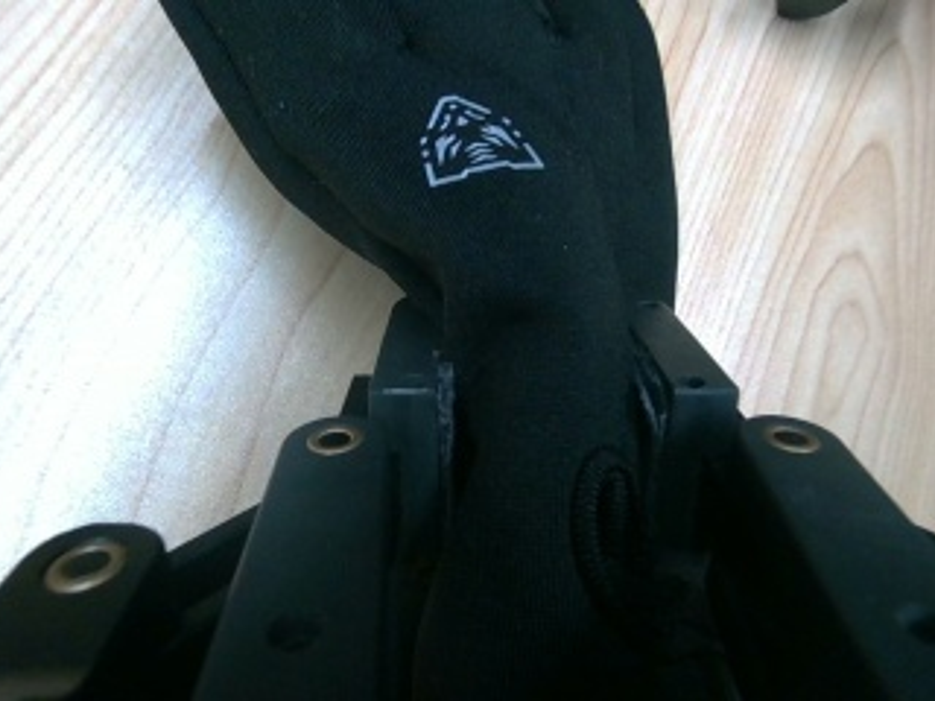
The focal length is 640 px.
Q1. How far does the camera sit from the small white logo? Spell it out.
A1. nine centimetres

